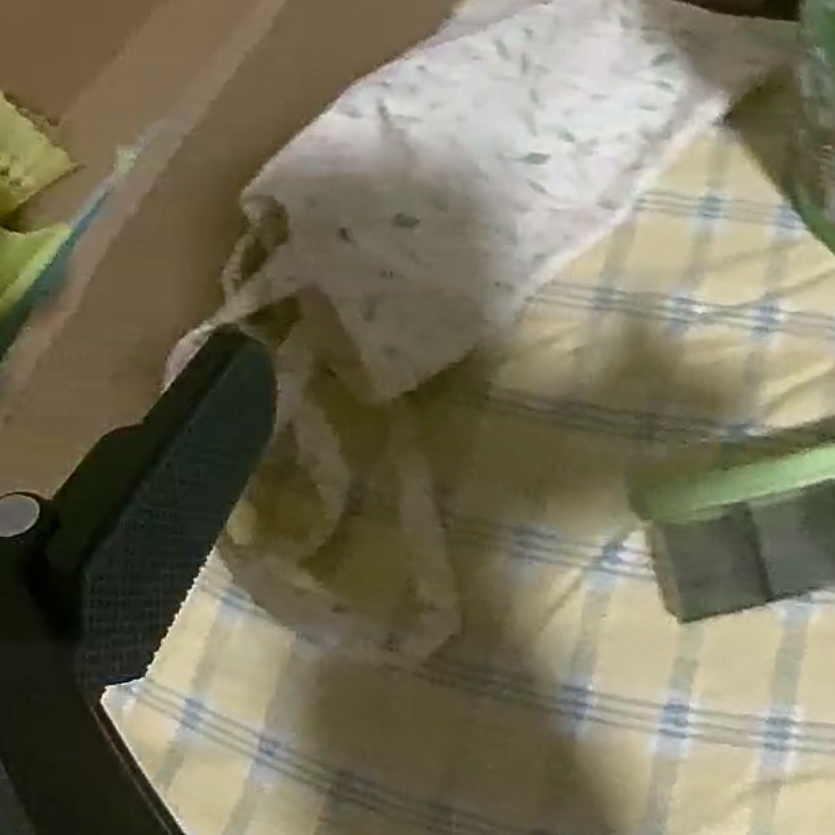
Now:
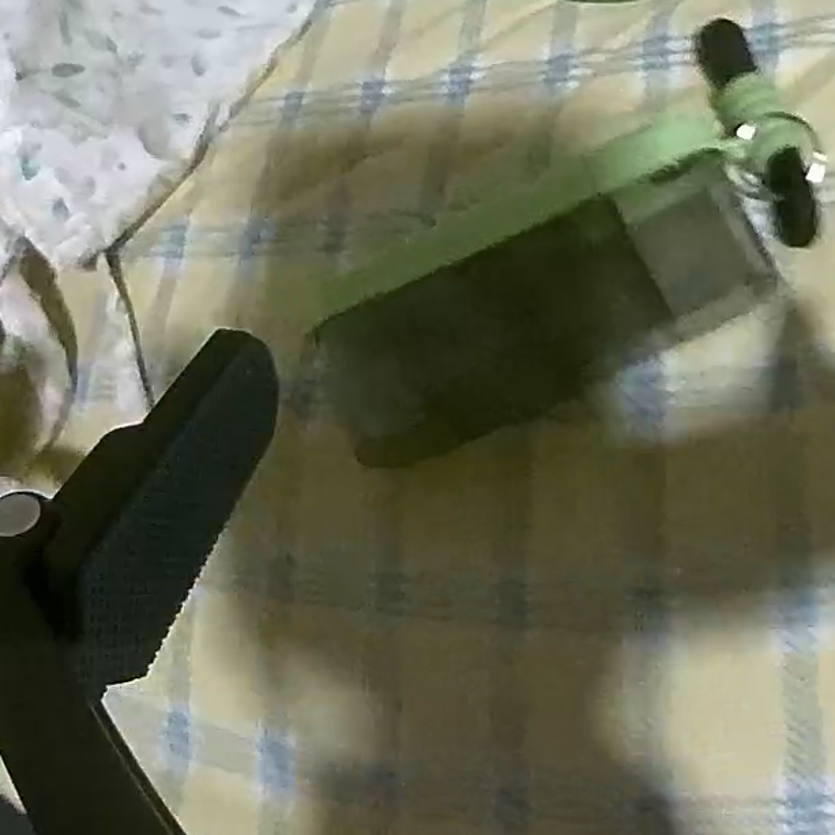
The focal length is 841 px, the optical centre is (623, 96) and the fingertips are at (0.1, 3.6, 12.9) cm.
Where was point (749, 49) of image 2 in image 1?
out of view
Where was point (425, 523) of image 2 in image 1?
[716, 667]
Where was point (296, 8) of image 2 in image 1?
[608, 205]
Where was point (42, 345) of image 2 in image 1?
[331, 461]
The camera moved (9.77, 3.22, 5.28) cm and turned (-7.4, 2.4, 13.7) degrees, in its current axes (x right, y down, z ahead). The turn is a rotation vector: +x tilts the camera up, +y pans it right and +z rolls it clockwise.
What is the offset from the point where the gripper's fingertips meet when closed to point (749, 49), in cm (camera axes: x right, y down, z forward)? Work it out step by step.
Same point in image 1: out of view, so can't triangulate
Depth by eye ≈ 21.3 cm
Right of the camera = (x - centre x) · depth / focal length = (749 - 623) · 21.3 / 841 = 3.2 cm
Down from the camera = (y - centre y) · depth / focal length = (49 - 96) · 21.3 / 841 = -1.2 cm
Offset = (right, down, depth) - fingertips = (3.2, -1.2, 21.3) - (0.1, 3.6, 12.9) = (3.1, -4.8, 8.4) cm
Between the fingers? no
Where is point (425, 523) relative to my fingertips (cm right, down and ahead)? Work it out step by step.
Same point in image 1: (716, 667)
Lens distortion: too large to triangulate
Depth by eye ≈ 16.8 cm
Right of the camera ≈ -4.4 cm
Down from the camera ≈ 9.6 cm
Offset = (right, down, depth) - fingertips = (-4.4, 9.6, 16.8) - (0.1, 3.6, 12.9) = (-4.5, 6.0, 3.9) cm
Between the fingers? no
